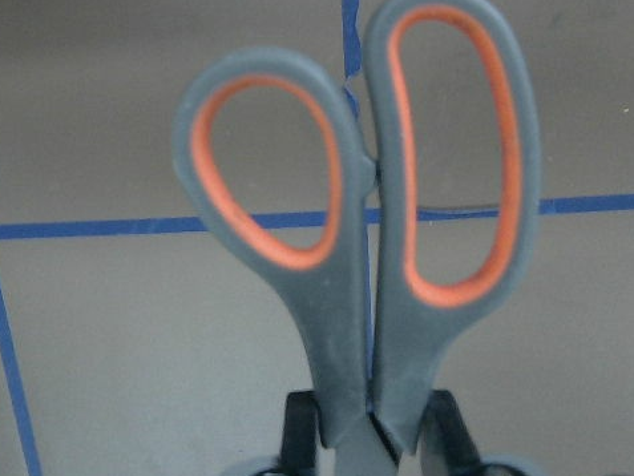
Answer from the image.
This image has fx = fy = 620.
Q: What's the z-distance of the spot at 112,314 from the camera? Round it.
A: 16 in
Q: What's the z-distance of the spot at 118,216 from the camera? Round it.
A: 15 in
Q: What's the z-distance of the spot at 560,136 from the camera? Round it.
A: 14 in
